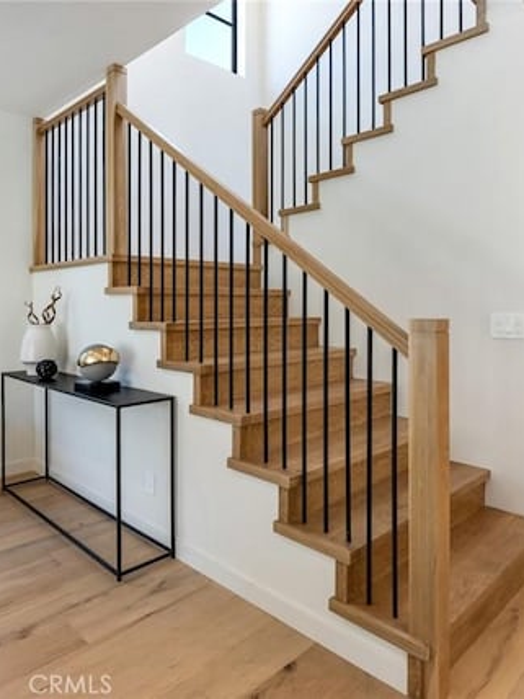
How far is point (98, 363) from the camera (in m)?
2.602
